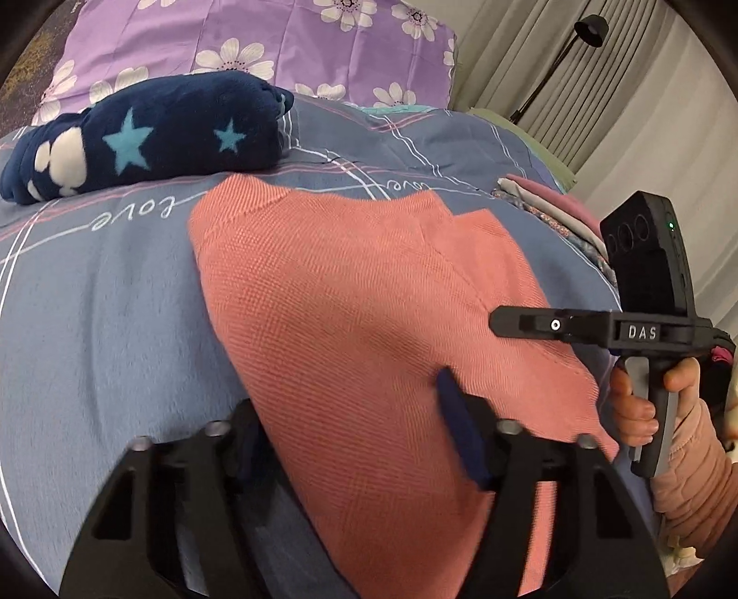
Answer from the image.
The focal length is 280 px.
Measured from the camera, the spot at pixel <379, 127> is 58 cm away.
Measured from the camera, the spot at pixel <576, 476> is 5 cm away.
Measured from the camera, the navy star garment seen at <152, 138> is 14 cm away.
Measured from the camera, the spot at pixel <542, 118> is 85 cm away.
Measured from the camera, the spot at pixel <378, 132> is 56 cm away.
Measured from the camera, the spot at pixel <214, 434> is 7 cm away.
